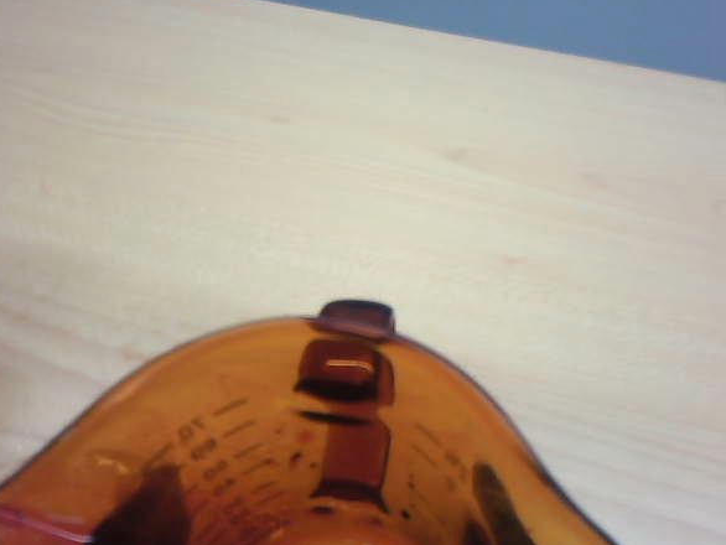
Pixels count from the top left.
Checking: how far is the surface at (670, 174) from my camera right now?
29.2cm

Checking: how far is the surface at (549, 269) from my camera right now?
21.8cm

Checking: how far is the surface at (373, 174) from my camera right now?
26.0cm

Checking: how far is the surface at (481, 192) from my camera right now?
25.7cm

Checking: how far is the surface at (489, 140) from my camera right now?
29.9cm

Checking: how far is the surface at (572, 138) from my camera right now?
31.3cm

